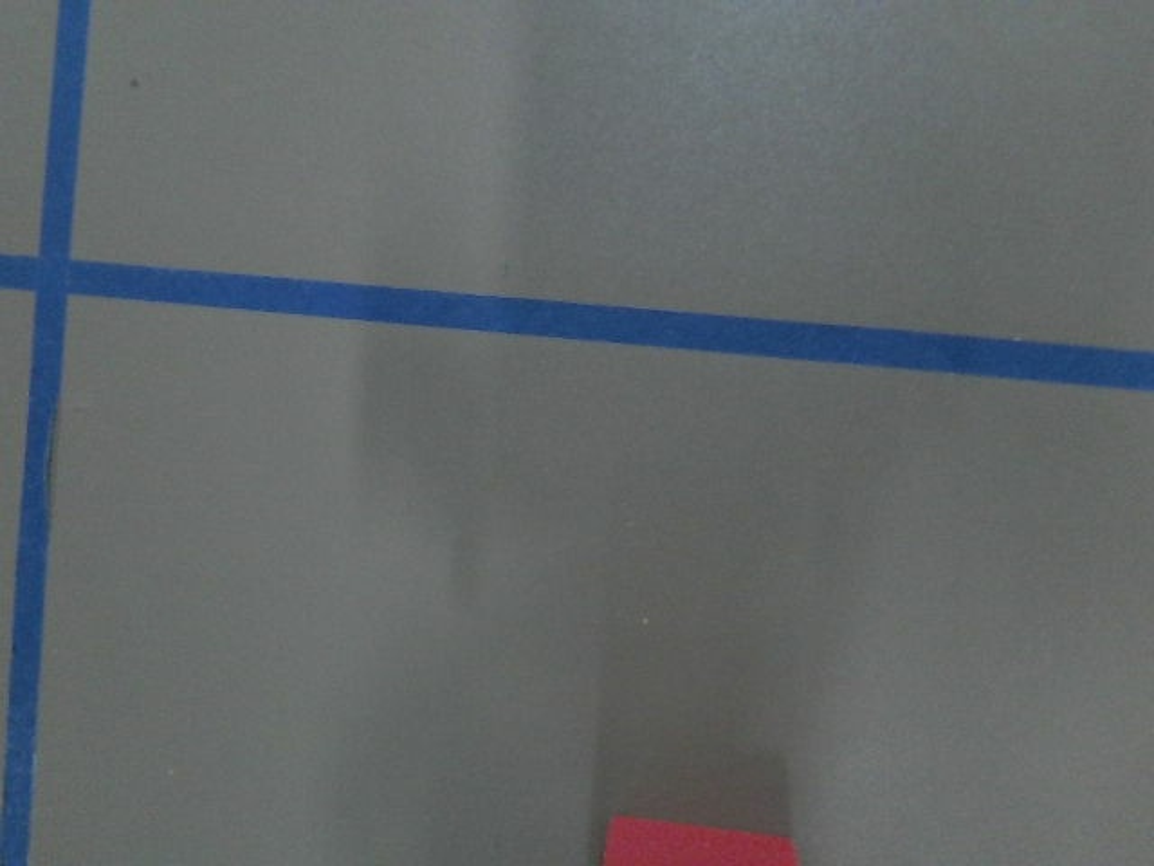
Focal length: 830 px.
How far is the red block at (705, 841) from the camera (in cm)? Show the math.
Actual span ≈ 5.2 cm
Edges: (608, 841), (790, 841)
Span in the image = 790 - 608 = 182 px
Distance = focal length * actual span / span in the image = 830 * 5.2 / 182 = 23.7 cm
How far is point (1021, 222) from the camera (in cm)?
21.8
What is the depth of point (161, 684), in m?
0.253
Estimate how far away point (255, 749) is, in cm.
25.0
